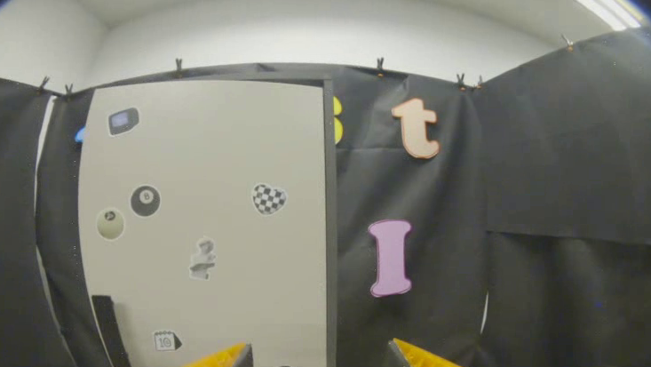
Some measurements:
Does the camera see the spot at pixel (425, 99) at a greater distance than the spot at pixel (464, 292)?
Yes.
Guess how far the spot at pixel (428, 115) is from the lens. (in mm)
Around 1113 mm.
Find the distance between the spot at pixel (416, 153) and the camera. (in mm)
Around 1085 mm.
